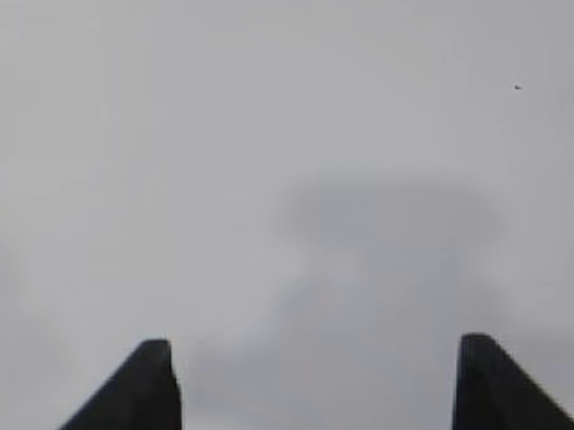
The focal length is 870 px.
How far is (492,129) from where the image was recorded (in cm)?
44.7

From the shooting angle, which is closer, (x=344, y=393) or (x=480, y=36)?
(x=344, y=393)

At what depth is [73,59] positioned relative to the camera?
1.493 ft

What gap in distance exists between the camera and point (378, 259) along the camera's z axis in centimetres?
39.8

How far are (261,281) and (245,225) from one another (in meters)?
0.03

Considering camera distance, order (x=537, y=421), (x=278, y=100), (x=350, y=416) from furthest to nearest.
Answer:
(x=278, y=100)
(x=350, y=416)
(x=537, y=421)

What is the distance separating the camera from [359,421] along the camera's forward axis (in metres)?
0.35

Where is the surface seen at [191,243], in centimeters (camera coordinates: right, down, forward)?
(-4.3, 1.3, 39.7)

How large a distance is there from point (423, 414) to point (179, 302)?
11.4 cm

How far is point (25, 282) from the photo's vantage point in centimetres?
38.1

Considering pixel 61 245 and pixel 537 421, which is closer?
pixel 537 421

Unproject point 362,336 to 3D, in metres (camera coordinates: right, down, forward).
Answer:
(0.033, 0.052, 0.375)

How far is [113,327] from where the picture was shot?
1.218 feet

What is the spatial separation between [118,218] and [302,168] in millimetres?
90

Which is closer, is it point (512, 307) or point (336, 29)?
point (512, 307)

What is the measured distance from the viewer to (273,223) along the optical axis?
0.41 m

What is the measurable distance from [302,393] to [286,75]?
0.18 m

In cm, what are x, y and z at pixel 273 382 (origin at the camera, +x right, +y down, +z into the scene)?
(-0.5, 6.9, 36.1)

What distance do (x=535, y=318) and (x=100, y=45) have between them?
0.26 meters

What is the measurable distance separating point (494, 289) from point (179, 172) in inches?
6.20

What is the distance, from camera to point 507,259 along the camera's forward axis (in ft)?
1.32

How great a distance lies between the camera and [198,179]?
0.42m

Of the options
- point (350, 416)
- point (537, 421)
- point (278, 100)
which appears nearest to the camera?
point (537, 421)
